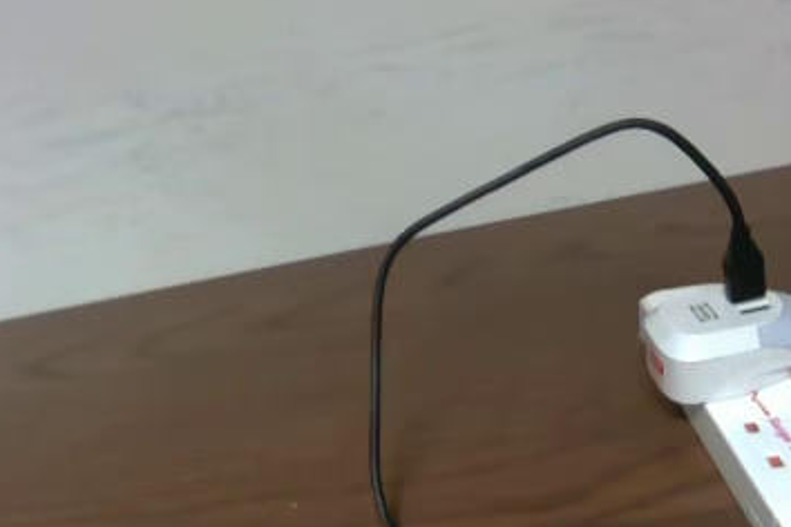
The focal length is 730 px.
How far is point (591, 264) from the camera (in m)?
0.503
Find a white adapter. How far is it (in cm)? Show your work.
Pixel: (725, 347)
Edges: (717, 284), (739, 393)
Size in pixels = √((739 - 717)² + (393 - 284)²) = 111 px
Real size ≈ 5.2 cm
Depth = focal length · real size / size in pixels = 730 · 5.2 / 111 = 34.2 cm
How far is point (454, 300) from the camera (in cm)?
50.7
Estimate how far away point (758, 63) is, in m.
0.550
